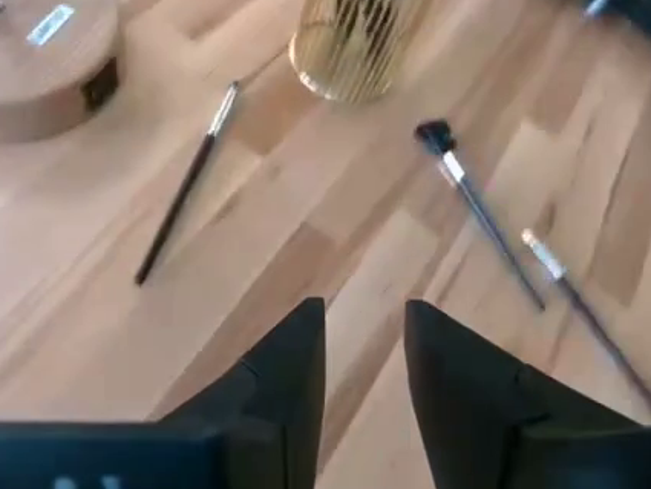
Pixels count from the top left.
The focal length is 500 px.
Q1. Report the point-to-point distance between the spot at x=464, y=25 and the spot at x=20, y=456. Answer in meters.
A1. 0.464 meters

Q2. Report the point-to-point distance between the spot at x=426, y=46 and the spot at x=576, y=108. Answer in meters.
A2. 0.141 meters

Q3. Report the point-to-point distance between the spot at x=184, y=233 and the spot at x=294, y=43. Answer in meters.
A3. 0.167 meters

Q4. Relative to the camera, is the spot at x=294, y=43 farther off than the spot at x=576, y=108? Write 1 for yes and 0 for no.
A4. 0

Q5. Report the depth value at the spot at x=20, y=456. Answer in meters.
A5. 0.034 meters

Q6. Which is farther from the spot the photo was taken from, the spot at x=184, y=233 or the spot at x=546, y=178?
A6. The spot at x=546, y=178

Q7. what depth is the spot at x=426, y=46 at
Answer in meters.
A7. 0.403 meters

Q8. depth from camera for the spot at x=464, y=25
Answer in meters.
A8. 0.426 meters

